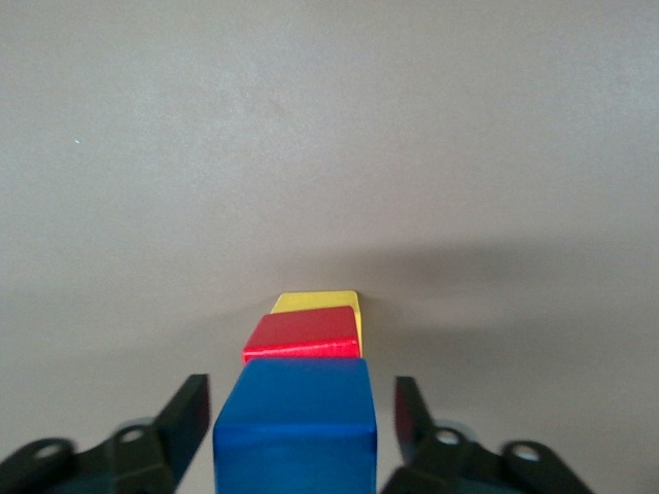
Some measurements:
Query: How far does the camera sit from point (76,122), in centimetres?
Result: 24.9 centimetres
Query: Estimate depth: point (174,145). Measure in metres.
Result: 0.249 metres
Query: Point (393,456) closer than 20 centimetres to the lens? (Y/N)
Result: N
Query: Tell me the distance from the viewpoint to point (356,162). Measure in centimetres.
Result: 24.8 centimetres
